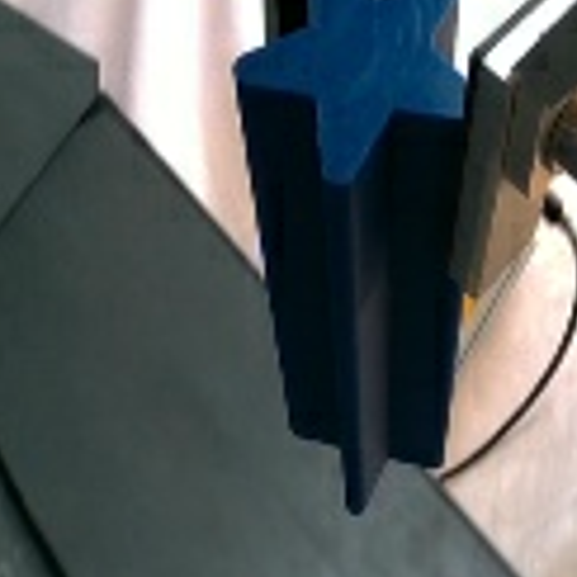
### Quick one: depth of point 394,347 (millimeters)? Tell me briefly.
Point 394,347 appears at a camera distance of 140 mm.

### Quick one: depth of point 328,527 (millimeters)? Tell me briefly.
Point 328,527 appears at a camera distance of 451 mm.

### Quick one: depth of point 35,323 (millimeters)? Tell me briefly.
Point 35,323 appears at a camera distance of 540 mm.

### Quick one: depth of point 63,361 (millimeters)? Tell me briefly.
Point 63,361 appears at a camera distance of 522 mm.

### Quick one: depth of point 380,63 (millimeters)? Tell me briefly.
Point 380,63 appears at a camera distance of 128 mm.

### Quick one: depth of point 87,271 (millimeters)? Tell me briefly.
Point 87,271 appears at a camera distance of 566 mm.

